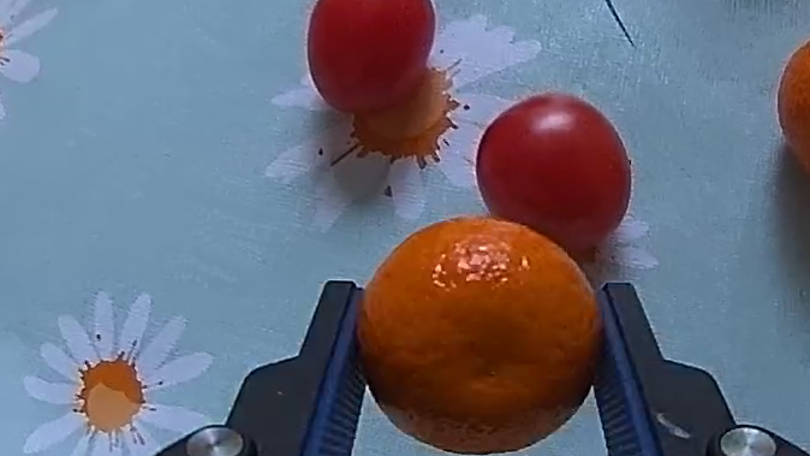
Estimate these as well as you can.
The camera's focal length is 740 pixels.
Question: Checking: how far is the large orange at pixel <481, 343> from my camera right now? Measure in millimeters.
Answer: Around 97 millimeters.

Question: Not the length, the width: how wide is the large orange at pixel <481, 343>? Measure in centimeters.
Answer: Around 3.5 centimeters.

